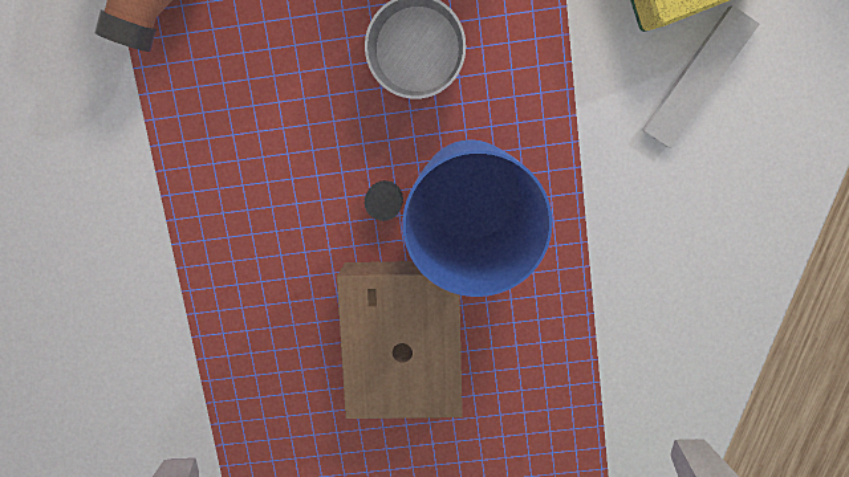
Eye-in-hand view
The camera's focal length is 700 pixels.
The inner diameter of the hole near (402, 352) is 0.013 meters.
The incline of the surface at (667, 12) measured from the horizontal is 2°.
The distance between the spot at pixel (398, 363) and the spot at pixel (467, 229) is 0.092 meters.
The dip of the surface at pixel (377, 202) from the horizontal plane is 0°.
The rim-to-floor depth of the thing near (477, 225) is 0.107 meters.
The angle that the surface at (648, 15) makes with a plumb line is 1°.
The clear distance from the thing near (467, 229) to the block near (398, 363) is 0.014 meters.
